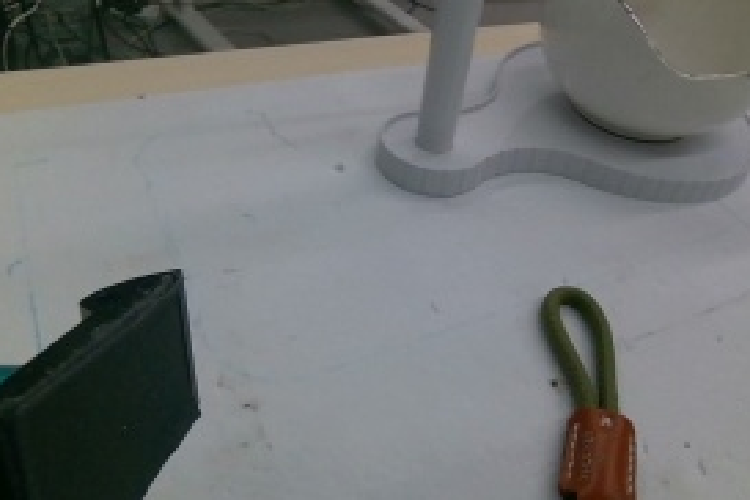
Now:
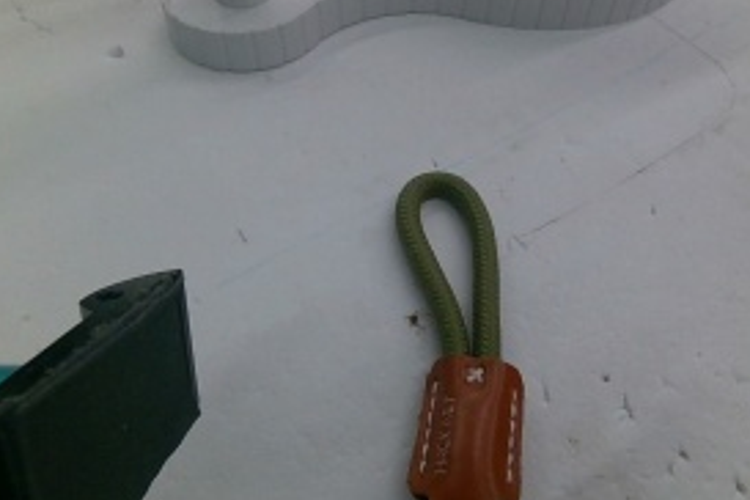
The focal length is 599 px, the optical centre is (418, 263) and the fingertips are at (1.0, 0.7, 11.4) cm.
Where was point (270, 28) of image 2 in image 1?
[456, 170]
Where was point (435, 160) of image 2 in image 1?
[565, 279]
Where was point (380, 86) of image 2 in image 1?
[525, 221]
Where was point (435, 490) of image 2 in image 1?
[581, 488]
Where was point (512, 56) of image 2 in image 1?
[617, 214]
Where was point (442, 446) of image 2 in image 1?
[585, 462]
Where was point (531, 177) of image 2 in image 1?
[633, 301]
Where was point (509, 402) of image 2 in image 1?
[627, 443]
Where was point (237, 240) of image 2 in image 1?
[430, 310]
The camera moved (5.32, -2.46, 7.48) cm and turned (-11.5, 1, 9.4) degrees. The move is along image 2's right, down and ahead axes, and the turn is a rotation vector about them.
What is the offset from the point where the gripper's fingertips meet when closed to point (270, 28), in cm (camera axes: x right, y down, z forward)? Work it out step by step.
In image 1: (456, 170)
Lens distortion: small
Corrected for the turn = (456, 170) rotated by (11.5, -1, -9.4) degrees = (421, 37)
Shift in x = 421 - 270 = 151 px
Pixels from centre = 421 - 418 = 3 px
Depth = (focal length · move right - pixels from centre · move ahead) / shift = (599 · 5.32 - 3 · 7.48) / 151 = (3186.68 - 22.44) / 151 = 3164.24 / 151 = 21.0 cm
Right of the camera = (x - centre x) · depth / focal length = (270 - 418) · 21.0 / 599 = -5.2 cm
Down from the camera = (y - centre y) · depth / focal length = (28 - 263) · 21.0 / 599 = -8.2 cm
From the fingertips = (right, down, depth) - fingertips = (-5.2, -8.2, 21.0) - (1.0, 0.7, 11.4) = (-6.2, -8.9, 9.6) cm
Between the fingers? no
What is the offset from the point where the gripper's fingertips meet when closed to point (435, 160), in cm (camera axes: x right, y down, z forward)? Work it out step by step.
In image 1: (565, 279)
Lens distortion: small
Corrected for the turn = (565, 279) rotated by (11.5, -1, -9.4) degrees = (547, 134)
Shift in x = 547 - 435 = 112 px
Pixels from centre = 547 - 418 = 129 px
Depth = (focal length · move right - pixels from centre · move ahead) / shift = (599 · 5.32 - 129 · 7.48) / 112 = (3186.68 - 964.92) / 112 = 2221.76 / 112 = 19.8 cm
Right of the camera = (x - centre x) · depth / focal length = (435 - 418) · 19.8 / 599 = 0.6 cm
Down from the camera = (y - centre y) · depth / focal length = (160 - 263) · 19.8 / 599 = -3.4 cm
From the fingertips = (right, down, depth) - fingertips = (0.6, -3.4, 19.8) - (1.0, 0.7, 11.4) = (-0.4, -4.1, 8.4) cm
Between the fingers? no
